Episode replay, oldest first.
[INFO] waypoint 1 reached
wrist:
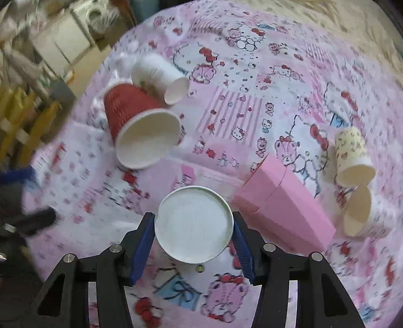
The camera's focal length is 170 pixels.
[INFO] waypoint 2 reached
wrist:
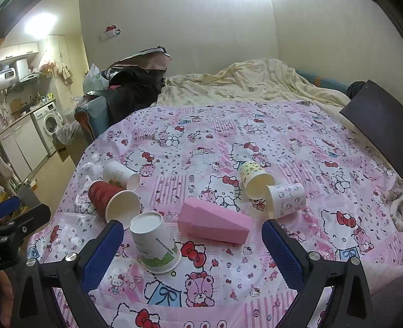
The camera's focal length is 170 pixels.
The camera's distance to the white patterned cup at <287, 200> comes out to 27 cm.
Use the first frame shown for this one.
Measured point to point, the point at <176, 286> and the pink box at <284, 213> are 14 cm apart.
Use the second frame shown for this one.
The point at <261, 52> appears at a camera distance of 139 cm.
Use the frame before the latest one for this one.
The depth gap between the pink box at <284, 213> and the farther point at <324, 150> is 8 cm.
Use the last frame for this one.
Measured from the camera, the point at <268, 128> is 60 cm away.
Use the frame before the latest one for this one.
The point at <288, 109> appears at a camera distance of 24 cm.
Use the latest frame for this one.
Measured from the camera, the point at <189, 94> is 121 cm away.
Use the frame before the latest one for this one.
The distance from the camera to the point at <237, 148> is 22 cm.
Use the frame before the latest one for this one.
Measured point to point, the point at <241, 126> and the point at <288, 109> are 10 cm apart.
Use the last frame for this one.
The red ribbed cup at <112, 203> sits 27 cm from the camera.
